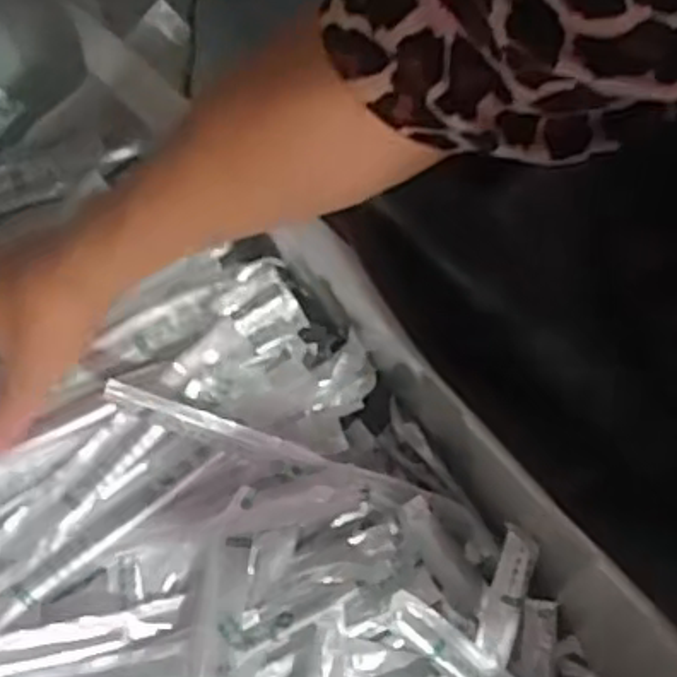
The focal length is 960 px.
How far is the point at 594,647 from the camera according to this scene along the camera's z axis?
61.1 cm

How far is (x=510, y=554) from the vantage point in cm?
55.7

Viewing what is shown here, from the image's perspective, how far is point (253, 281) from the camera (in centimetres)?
60.2

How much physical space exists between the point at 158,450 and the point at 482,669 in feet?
0.782

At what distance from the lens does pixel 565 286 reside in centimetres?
45.9

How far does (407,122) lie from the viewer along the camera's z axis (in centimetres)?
39.2

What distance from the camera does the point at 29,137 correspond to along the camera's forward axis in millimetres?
663

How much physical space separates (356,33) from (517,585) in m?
0.336

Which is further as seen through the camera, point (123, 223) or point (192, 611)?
point (192, 611)

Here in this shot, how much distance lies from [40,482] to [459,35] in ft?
1.145

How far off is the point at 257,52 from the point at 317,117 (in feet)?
2.342

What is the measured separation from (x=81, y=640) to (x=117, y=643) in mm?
20

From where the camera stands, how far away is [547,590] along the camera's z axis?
0.609 meters

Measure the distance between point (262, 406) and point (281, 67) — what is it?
611 millimetres

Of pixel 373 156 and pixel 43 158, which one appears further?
pixel 43 158

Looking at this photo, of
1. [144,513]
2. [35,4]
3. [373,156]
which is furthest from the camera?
[35,4]

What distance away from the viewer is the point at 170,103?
0.529 meters

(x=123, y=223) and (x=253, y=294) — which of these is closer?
(x=123, y=223)

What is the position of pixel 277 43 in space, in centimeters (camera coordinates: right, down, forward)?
(-6.2, -31.7, 109.7)

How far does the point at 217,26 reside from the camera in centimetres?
108.6

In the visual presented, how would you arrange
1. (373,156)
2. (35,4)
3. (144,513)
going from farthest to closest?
(35,4)
(144,513)
(373,156)

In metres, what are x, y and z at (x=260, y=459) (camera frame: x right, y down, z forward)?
(-0.045, 0.073, 0.572)

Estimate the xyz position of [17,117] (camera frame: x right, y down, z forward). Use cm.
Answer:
(-20.2, -13.8, 65.5)
